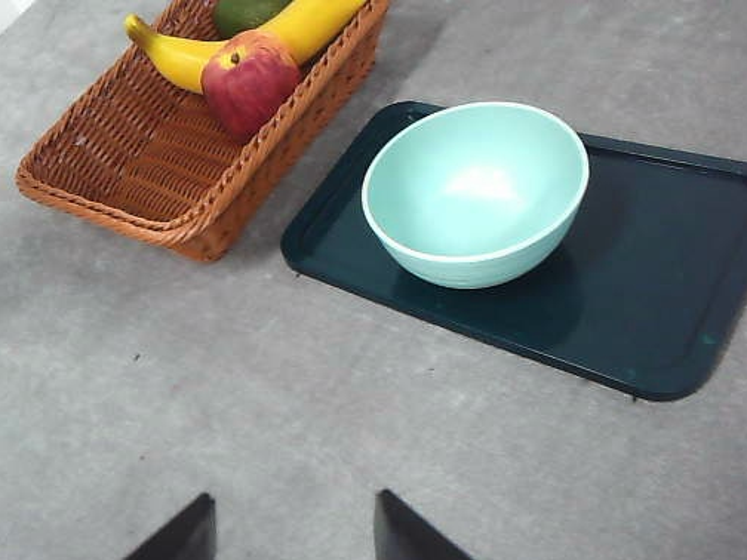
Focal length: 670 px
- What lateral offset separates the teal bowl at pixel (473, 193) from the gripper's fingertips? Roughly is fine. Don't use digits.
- Right four inches.
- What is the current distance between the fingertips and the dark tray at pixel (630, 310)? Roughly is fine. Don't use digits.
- Twelve inches.
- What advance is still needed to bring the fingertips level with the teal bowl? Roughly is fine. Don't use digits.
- Thirteen inches.
